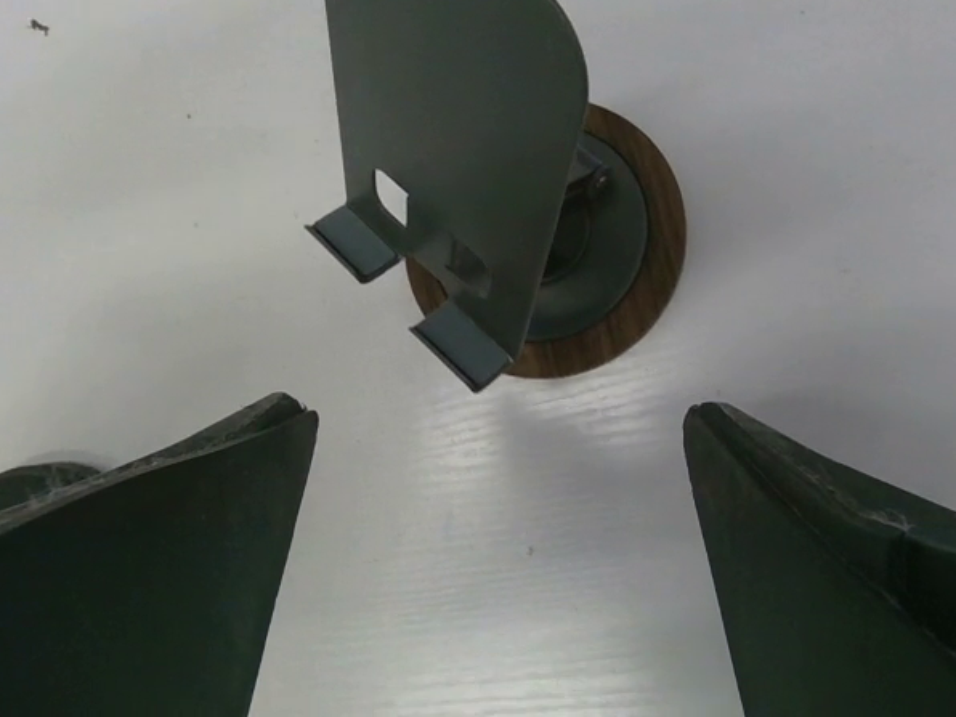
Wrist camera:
Does the direction the gripper faces take it within 20 mm of the empty metal stand located at <459, 122>? -> no
Question for the scene: gripper goes 90 mm ahead in its facing direction — is the empty metal stand located at <459, 122> still beyond it? -> no
